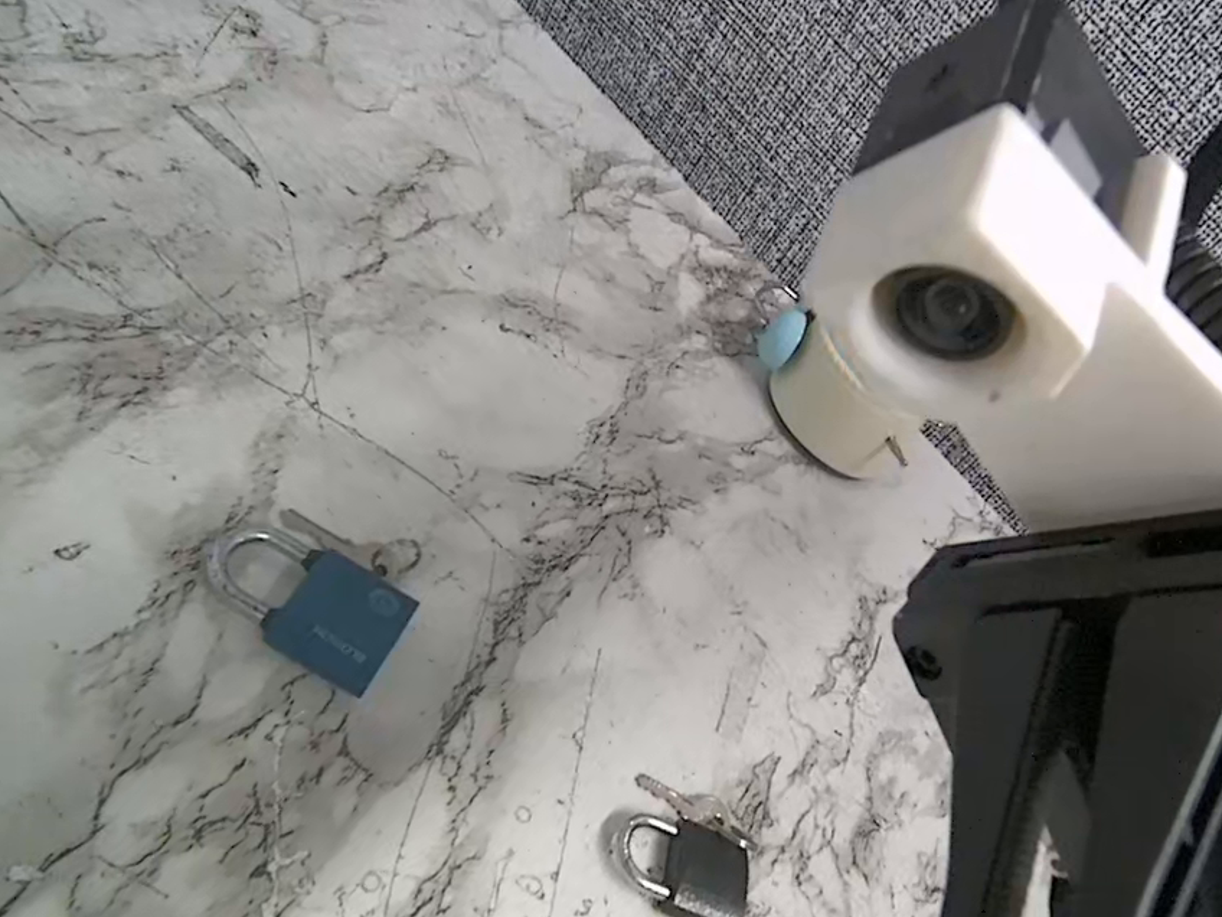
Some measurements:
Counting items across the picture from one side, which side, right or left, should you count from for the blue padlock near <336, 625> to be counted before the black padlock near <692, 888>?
left
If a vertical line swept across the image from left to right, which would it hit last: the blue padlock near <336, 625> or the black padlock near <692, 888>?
the black padlock
